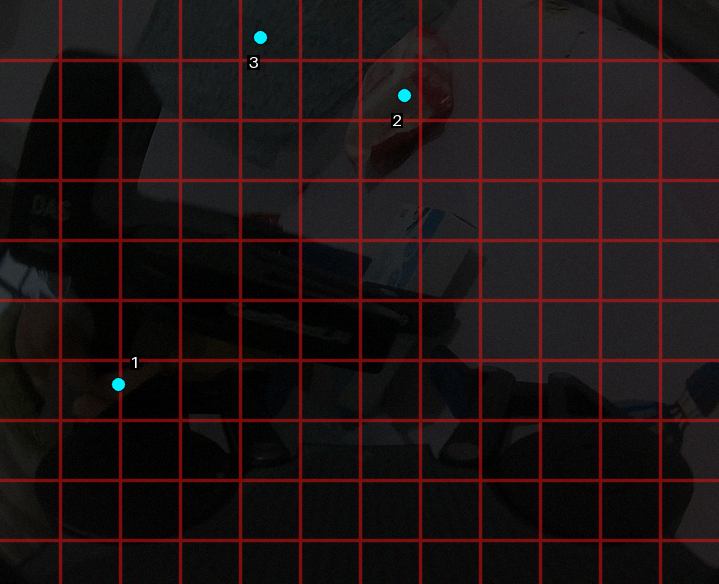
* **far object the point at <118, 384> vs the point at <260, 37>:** the point at <260, 37>
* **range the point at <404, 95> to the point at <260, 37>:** 137.3 cm
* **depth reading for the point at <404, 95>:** 26.3 cm
